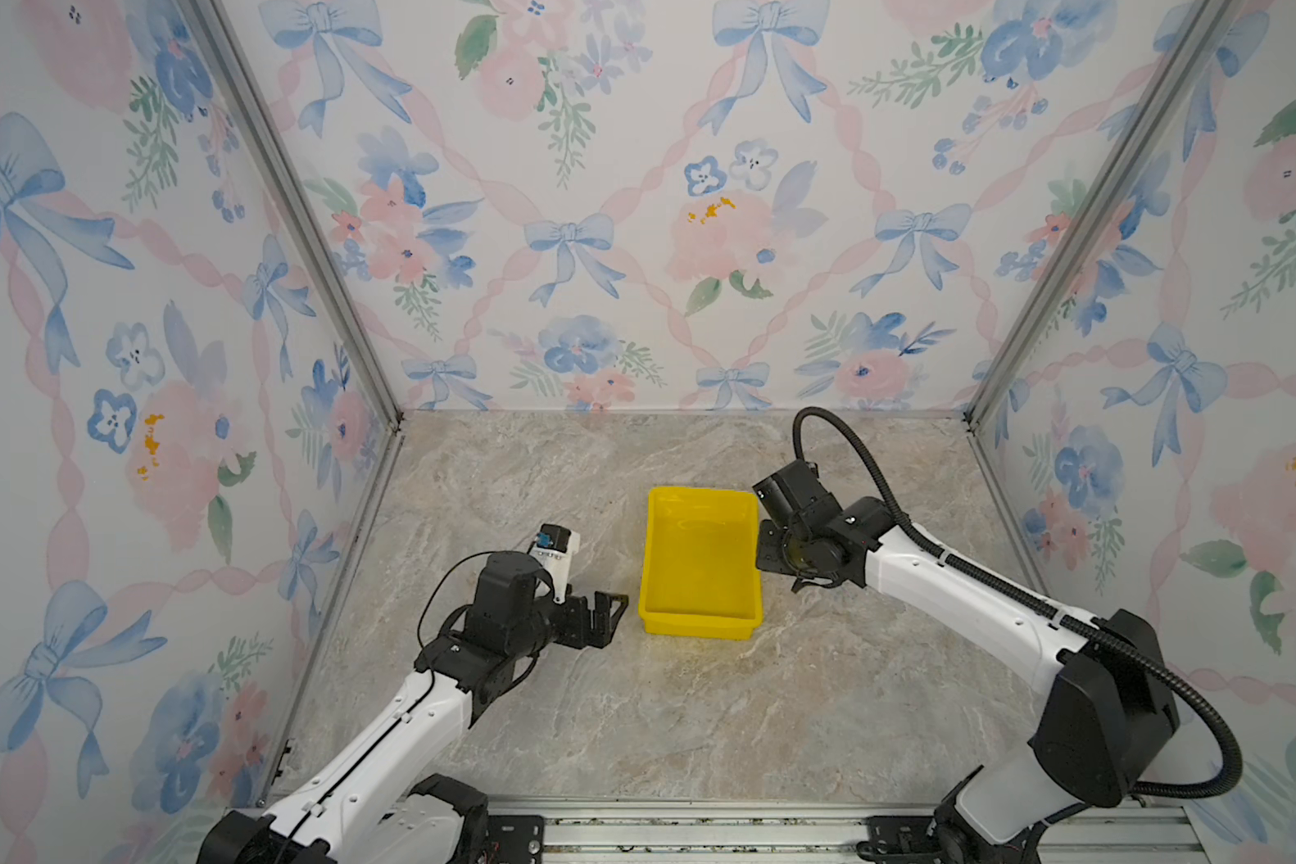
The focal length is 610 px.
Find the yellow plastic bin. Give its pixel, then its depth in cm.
(700, 581), 99.4 cm
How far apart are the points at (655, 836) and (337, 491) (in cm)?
76.5
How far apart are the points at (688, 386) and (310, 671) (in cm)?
81.3
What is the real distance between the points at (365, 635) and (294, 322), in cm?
49.0
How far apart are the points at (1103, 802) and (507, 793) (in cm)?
65.4
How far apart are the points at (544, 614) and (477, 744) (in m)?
0.26
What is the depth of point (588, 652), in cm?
91.8
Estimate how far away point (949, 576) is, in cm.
53.0
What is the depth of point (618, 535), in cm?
105.2
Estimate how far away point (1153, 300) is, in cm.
82.8
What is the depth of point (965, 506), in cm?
108.5
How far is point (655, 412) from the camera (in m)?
1.23
